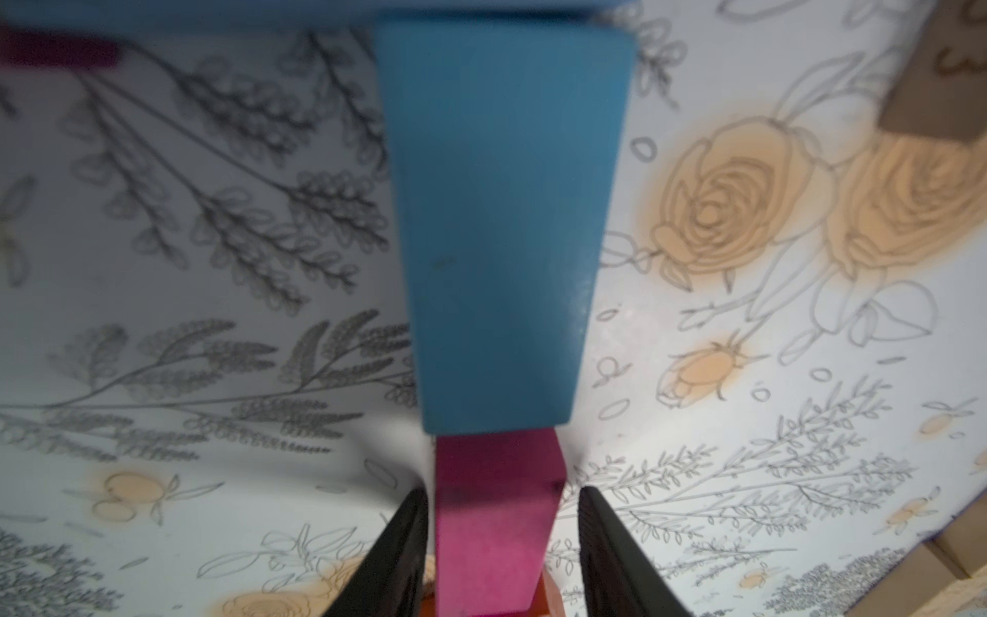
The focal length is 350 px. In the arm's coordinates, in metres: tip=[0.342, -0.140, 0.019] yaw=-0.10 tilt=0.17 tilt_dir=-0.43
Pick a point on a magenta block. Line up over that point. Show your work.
Magenta block: at (494, 519)
Going straight down, the gripper lands at: (498, 502)
Error right in the picture ≈ -0.002 m
Error up in the picture ≈ 0.015 m (measured parallel to the ground, though from here the point appears below the landing spot)
Picture right, in the arm's axes = (cos(yaw), sin(yaw)) = (cos(-0.10), sin(-0.10)) = (0.995, -0.100)
Picture up, in the arm's axes = (-sin(yaw), cos(yaw)) = (0.100, 0.995)
Move = error right × picture right + error up × picture up = -0.002 × (0.995, -0.100) + 0.015 × (0.100, 0.995) = (0.000, 0.015) m
New position = tip + move = (0.342, -0.140) + (0.000, 0.015) = (0.342, -0.125) m
Length of the move = √(0.000² + 0.015²) = 0.015 m
Already lined up (within 0.02 m)? 0.015 < 0.02, so yes
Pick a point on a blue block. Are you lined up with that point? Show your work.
Blue block: at (502, 223)
Going straight down, the gripper lands at: (498, 502)
Error right in the picture ≈ -0.001 m
Error up in the picture ≈ 0.077 m
Picture right, in the arm's axes = (cos(yaw), sin(yaw)) = (cos(-0.10), sin(-0.10)) = (0.995, -0.100)
Picture up, in the arm's axes = (-sin(yaw), cos(yaw)) = (0.100, 0.995)
Move = error right × picture right + error up × picture up = -0.001 × (0.995, -0.100) + 0.077 × (0.100, 0.995) = (0.007, 0.077) m
New position = tip + move = (0.342, -0.140) + (0.007, 0.077) = (0.349, -0.063) m
Length of the move = √(0.007² + 0.077²) = 0.077 m
Lined up (within 0.02 m)? 0.077 ≥ 0.02, so no
